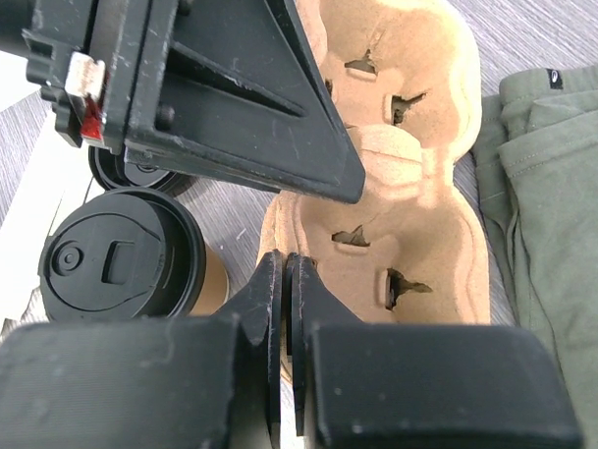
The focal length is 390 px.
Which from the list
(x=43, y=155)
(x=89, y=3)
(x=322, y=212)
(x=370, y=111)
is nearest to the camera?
(x=89, y=3)

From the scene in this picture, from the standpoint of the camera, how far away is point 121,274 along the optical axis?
185mm

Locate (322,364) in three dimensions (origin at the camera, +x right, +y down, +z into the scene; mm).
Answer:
(2, 15, 41)

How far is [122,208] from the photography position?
0.635 ft

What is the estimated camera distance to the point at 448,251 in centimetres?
17.1

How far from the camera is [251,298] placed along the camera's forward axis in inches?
3.93

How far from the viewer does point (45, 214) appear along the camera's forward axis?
1.039 feet

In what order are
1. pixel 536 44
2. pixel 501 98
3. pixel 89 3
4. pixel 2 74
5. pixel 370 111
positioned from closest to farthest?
pixel 89 3, pixel 370 111, pixel 501 98, pixel 536 44, pixel 2 74

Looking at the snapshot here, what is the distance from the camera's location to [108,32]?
0.084 meters

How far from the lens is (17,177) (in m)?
0.339

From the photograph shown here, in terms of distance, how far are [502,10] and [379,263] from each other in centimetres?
26.2

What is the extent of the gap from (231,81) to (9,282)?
0.304 meters

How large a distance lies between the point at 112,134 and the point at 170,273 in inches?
4.24

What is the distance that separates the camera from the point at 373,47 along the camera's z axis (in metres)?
0.205

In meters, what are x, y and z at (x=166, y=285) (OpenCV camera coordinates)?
(-0.062, 0.029, 0.181)

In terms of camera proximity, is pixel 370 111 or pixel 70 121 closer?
pixel 70 121

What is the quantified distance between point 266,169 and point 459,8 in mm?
302

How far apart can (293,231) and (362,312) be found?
0.068 metres

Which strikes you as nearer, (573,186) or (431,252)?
(431,252)

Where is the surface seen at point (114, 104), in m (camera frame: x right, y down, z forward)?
(-0.040, -0.026, 0.082)

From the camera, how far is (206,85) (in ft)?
0.343
